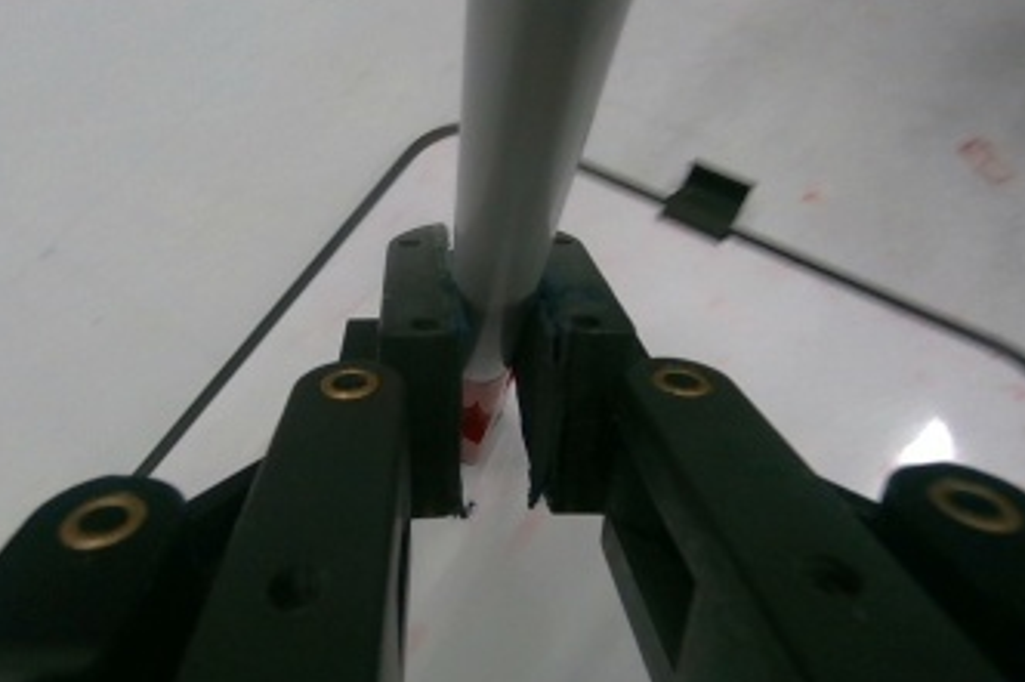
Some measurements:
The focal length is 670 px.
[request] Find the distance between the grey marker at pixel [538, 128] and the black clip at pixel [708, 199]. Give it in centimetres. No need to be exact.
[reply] approx 11 centimetres
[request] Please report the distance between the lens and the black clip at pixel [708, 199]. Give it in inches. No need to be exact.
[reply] That's 6 inches.
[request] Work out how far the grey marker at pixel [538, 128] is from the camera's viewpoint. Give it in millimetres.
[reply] About 65 millimetres from the camera.
